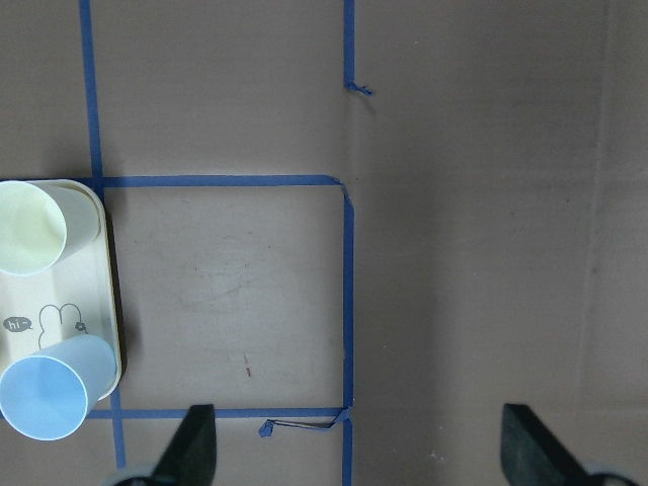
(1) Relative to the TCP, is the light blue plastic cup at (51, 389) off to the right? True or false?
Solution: False.
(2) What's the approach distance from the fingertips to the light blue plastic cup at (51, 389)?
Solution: 276 mm.
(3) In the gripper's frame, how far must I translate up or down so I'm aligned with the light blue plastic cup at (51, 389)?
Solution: 113 mm down.
